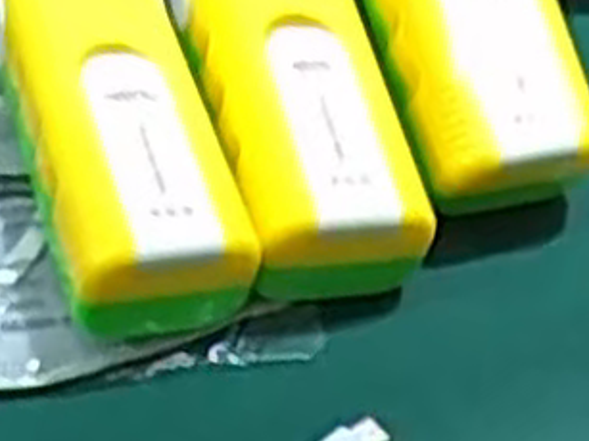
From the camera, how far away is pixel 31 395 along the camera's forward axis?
32.2 centimetres

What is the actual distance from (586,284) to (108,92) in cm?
12.3

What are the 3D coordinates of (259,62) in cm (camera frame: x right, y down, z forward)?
(-0.8, -3.7, 34.8)

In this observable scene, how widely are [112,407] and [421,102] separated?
10.3 centimetres

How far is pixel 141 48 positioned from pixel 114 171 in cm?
4.3

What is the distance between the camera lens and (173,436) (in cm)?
32.5

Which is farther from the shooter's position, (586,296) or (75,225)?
(586,296)

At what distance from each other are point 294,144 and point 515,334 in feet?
0.23

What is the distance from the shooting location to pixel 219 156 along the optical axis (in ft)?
1.09

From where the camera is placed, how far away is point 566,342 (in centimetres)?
35.2

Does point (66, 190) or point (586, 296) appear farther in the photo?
point (586, 296)

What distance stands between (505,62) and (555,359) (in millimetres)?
70

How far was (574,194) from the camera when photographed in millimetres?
369

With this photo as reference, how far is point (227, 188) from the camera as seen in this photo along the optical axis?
0.33 metres

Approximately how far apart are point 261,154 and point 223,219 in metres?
0.02

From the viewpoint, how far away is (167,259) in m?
0.31

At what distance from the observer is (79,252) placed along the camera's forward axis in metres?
0.31

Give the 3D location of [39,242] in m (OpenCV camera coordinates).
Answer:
(-0.059, 0.005, 0.340)

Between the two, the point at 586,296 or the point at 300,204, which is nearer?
the point at 300,204

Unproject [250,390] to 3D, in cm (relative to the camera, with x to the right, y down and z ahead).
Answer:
(-1.0, 3.8, 33.3)

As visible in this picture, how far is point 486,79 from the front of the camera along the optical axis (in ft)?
1.14
